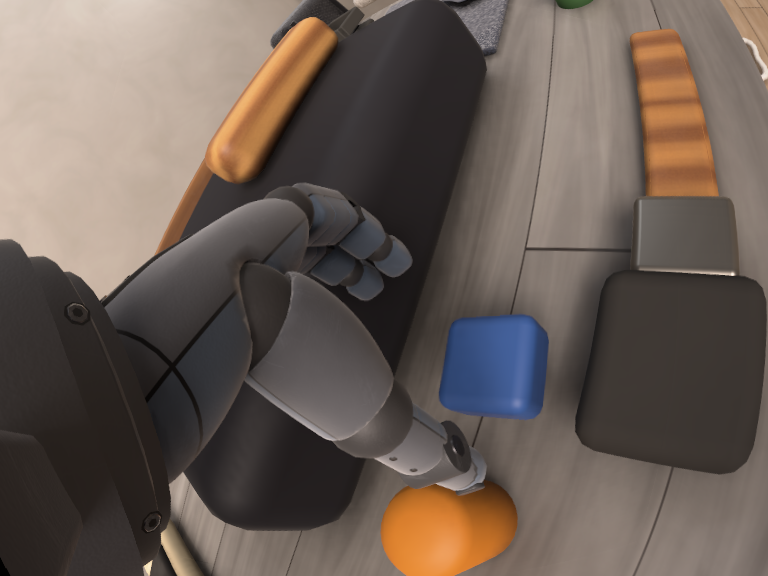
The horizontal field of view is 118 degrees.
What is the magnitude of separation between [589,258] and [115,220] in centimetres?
215.1

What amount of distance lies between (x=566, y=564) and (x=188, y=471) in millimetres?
231

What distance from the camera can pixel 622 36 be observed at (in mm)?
251

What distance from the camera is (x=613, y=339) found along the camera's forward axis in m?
0.14

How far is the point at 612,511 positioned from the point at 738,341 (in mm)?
106

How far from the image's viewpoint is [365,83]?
250 mm

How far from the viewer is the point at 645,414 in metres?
0.12

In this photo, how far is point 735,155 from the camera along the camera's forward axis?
15.8 cm

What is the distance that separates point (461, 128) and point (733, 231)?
8.81 inches

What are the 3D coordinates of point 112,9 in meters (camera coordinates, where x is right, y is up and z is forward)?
(-1.613, 1.655, 1.360)

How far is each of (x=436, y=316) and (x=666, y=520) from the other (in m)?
0.21

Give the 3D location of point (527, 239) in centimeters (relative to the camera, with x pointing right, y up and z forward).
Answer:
(10.1, 3.4, 24.9)

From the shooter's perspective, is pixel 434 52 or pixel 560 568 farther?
pixel 434 52

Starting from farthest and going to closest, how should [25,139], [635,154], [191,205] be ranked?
[25,139]
[191,205]
[635,154]

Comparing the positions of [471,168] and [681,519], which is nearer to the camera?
[681,519]

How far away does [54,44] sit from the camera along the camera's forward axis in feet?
3.84

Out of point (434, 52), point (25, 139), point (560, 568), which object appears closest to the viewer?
point (560, 568)

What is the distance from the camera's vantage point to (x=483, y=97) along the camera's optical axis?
1.129 ft

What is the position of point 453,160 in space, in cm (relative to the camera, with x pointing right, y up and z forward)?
(5.6, 10.2, 28.5)

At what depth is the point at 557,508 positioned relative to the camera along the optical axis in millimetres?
164

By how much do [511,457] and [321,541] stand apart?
172 mm

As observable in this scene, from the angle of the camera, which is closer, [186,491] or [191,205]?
[186,491]

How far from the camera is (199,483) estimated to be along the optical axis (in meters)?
0.18
